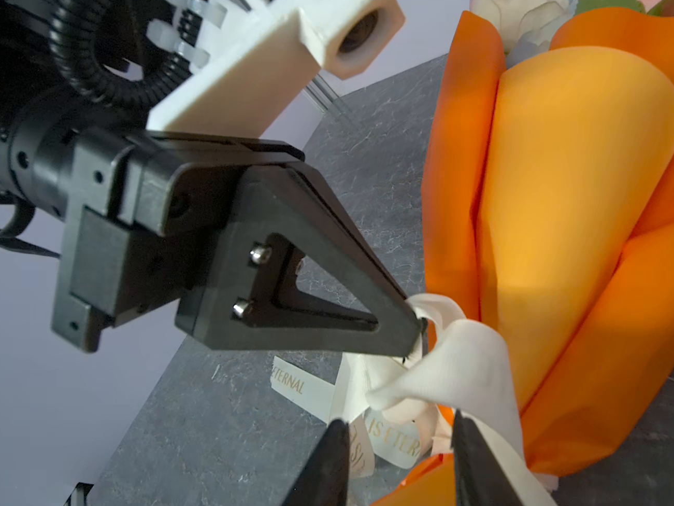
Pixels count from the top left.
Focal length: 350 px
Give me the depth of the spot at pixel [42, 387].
about 22.9 inches
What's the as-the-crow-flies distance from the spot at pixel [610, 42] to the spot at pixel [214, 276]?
about 8.4 inches
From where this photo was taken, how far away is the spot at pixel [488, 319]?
about 5.9 inches
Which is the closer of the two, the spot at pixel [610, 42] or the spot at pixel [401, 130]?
the spot at pixel [610, 42]
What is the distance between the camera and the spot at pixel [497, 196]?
about 6.0 inches
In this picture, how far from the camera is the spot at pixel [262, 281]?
about 5.4 inches
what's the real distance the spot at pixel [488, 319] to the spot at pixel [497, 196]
about 2.1 inches
